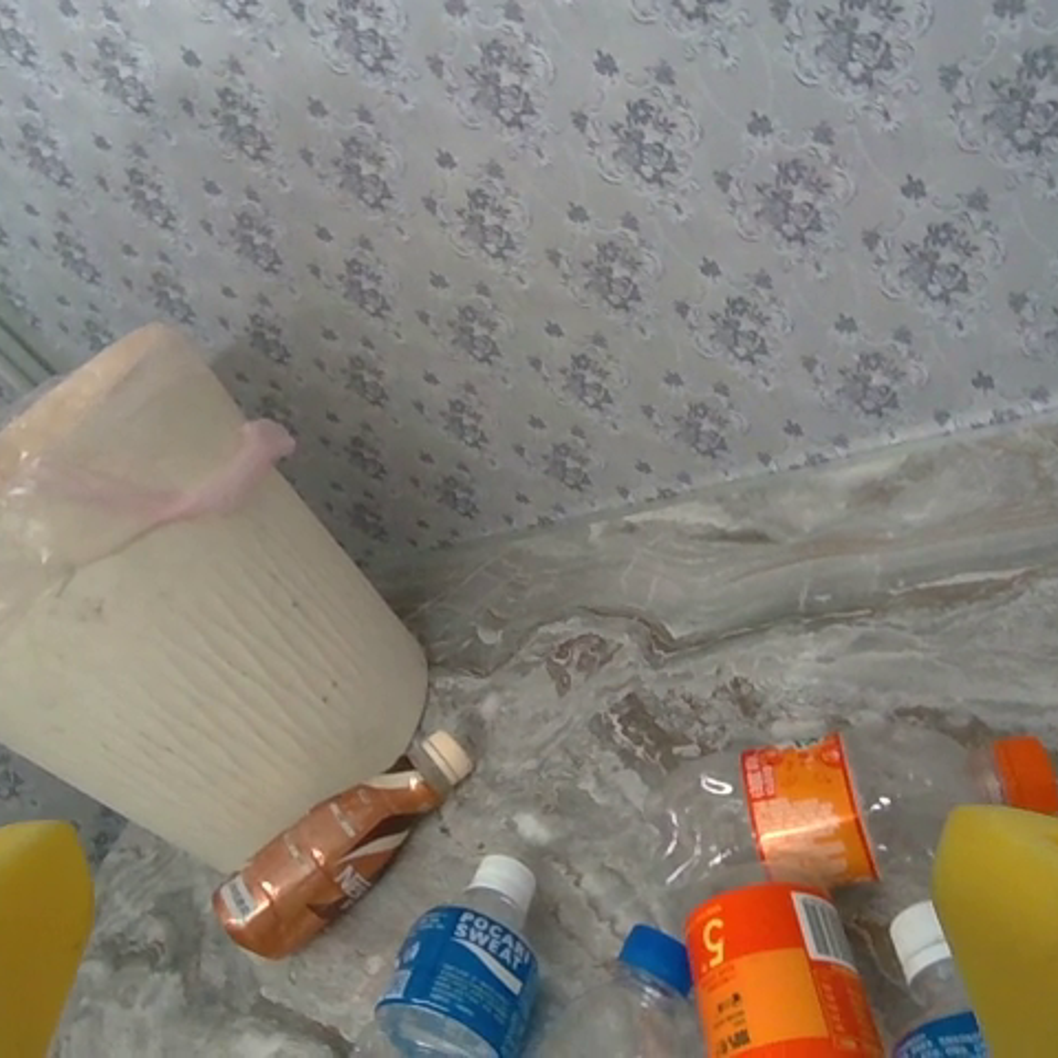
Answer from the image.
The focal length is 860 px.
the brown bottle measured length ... 16.5 cm
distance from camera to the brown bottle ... 48.3 cm
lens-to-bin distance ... 45.9 cm
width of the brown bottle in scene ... 5.6 cm
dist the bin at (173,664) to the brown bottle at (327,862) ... 14.1 cm
